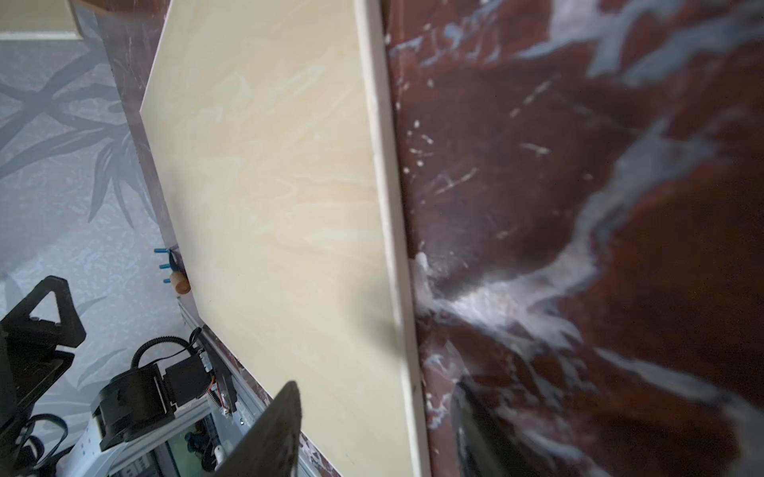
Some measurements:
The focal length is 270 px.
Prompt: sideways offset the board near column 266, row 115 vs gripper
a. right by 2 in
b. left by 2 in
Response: b

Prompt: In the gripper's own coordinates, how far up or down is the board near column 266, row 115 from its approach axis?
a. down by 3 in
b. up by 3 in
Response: b

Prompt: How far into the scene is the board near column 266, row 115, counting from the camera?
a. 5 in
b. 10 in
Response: a

